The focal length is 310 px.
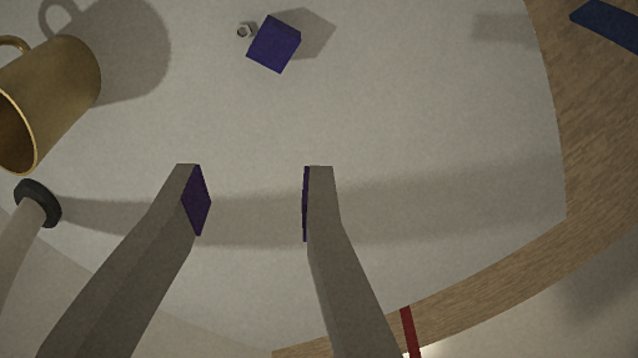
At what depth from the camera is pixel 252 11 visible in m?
0.221

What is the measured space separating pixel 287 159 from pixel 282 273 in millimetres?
222

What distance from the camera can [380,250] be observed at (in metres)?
0.439

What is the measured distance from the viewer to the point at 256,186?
34.3 centimetres

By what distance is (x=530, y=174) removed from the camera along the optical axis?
363mm

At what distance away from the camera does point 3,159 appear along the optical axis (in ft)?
0.557

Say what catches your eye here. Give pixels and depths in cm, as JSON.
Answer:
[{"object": "mug", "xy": [36, 92], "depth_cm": 15.5}, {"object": "block", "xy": [274, 44], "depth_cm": 21.2}, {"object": "nut", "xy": [242, 36], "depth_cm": 22.9}]

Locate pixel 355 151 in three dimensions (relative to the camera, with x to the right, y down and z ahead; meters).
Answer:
(0.038, -0.029, 0.320)

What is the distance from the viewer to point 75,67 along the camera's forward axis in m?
0.198

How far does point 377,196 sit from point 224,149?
0.607 ft

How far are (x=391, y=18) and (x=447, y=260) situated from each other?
39.8cm

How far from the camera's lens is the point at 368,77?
0.267 m

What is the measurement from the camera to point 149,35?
0.222 metres

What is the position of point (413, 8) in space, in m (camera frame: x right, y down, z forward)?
(0.081, -0.143, 0.225)

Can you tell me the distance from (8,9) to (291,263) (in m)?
0.497
